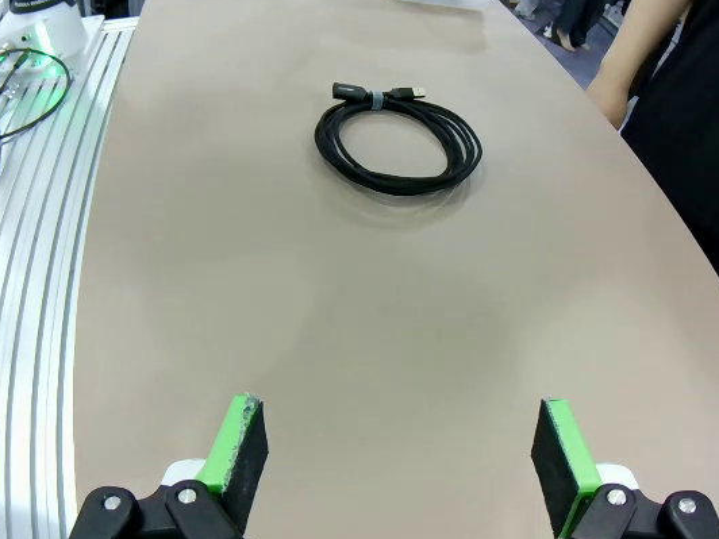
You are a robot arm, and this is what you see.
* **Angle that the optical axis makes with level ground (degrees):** 53 degrees
